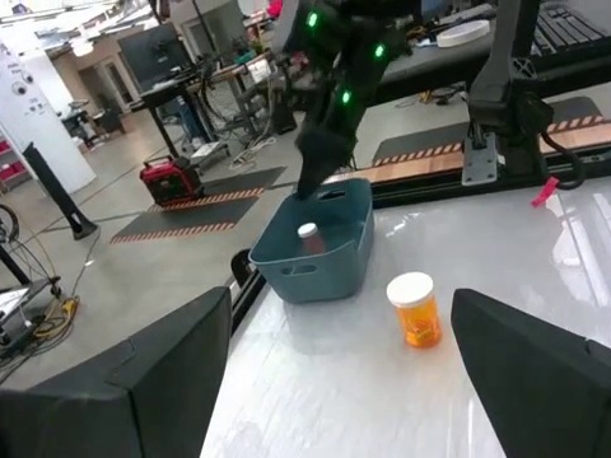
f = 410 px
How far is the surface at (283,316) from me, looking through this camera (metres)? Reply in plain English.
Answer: Maybe 0.54 m.
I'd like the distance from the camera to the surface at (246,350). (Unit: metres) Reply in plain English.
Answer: The depth is 0.51 m.
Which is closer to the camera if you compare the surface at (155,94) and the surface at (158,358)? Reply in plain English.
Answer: The surface at (158,358) sits closer.
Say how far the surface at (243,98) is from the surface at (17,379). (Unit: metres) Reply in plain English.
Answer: approx 3.32 m
